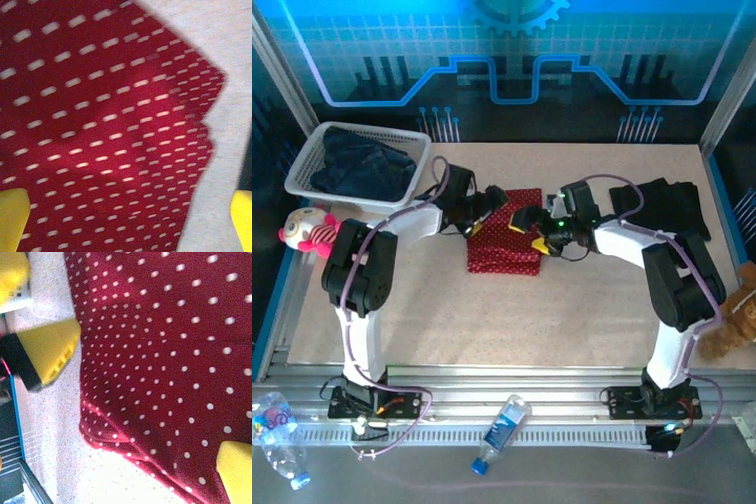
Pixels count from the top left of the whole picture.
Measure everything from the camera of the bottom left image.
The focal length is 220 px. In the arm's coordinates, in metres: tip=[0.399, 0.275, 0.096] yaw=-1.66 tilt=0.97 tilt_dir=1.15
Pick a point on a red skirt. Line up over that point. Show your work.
Red skirt: pixel (177, 347)
Spot straight below the gripper: (198, 416)
Offset right in the picture: about -0.023 m
Offset up in the picture: about 0.039 m
Picture right, in the arm's axes = (cos(yaw), sin(yaw)) = (cos(-1.66), sin(-1.66)) = (-0.089, -0.996)
Picture up, in the arm's axes = (-sin(yaw), cos(yaw)) = (0.996, -0.089)
Move = offset right * picture right + offset up * picture up = -0.023 * (-0.089, -0.996) + 0.039 * (0.996, -0.089) = (0.041, 0.019) m
New position = tip + move = (0.399, 0.275) + (0.041, 0.019) = (0.440, 0.294) m
Distance to move = sqrt(0.041^2 + 0.019^2) = 0.045 m
Lined up before moving (within 0.02 m)? 0.045 >= 0.02, so no
